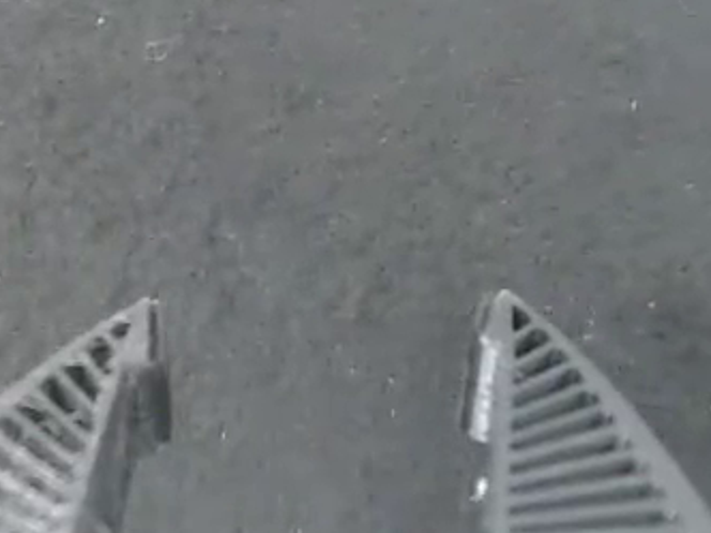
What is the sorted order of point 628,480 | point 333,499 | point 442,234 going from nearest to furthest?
point 628,480, point 333,499, point 442,234

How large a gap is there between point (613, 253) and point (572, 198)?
14mm

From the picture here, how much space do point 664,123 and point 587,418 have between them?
11.1cm

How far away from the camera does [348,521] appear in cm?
17.6

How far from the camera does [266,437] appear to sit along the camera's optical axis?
18.3cm

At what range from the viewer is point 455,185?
203 mm

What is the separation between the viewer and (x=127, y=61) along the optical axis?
222 mm

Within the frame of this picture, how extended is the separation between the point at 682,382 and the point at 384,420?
5.4cm

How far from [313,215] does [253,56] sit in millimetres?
44

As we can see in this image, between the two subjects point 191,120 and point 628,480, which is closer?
point 628,480

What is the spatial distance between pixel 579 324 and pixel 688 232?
2.9 cm

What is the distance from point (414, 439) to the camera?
0.181 meters

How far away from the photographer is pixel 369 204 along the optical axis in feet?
0.665

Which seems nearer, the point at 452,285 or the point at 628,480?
the point at 628,480

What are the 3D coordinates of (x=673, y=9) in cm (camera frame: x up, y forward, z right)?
(5.6, 21.8, 6.9)

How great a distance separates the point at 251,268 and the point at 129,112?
50mm

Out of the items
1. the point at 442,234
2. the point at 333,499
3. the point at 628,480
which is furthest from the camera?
the point at 442,234

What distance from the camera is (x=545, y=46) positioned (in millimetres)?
216

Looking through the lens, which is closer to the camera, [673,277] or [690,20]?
[673,277]

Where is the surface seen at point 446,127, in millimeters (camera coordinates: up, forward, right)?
(30, 209, 19)

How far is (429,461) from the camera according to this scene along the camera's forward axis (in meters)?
0.179

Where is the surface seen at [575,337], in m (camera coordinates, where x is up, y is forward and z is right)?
(-0.013, 0.188, 0.041)

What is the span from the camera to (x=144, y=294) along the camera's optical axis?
19.7 cm
